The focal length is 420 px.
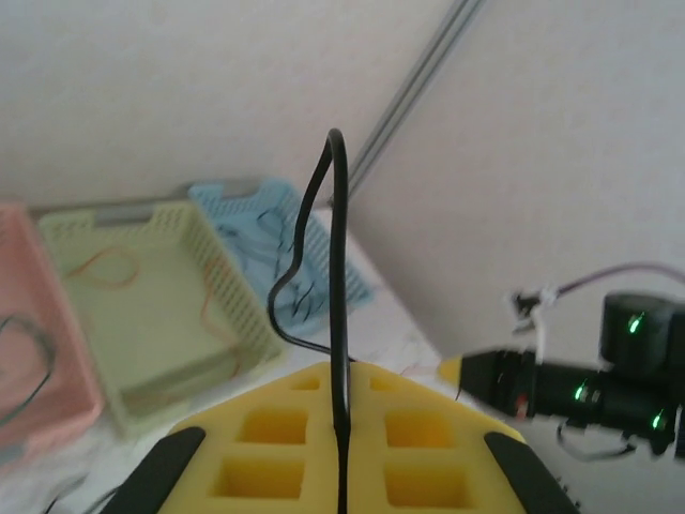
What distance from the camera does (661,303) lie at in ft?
1.146

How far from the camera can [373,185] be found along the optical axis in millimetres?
956

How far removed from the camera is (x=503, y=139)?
73.1 cm

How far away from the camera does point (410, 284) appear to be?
928 mm

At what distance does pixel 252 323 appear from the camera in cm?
58.9

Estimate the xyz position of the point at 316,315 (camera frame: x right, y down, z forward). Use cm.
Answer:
(-4.2, 10.3, 73.0)

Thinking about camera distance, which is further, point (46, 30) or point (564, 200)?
point (564, 200)

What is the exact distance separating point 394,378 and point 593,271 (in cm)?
70.7

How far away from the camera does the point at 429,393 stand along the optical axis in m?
0.076

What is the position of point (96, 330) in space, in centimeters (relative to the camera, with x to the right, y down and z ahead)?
(-31.2, 9.5, 52.9)

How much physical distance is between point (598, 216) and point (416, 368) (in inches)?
15.57

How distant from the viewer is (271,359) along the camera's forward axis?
53.9 centimetres

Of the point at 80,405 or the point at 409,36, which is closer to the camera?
the point at 80,405

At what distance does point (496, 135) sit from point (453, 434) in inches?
30.01

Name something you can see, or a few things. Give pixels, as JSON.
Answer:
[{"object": "black cable", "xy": [338, 267]}]

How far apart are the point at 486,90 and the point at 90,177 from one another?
65.4cm

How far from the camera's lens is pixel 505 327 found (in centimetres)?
78.8

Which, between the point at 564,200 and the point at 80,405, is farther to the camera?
the point at 564,200
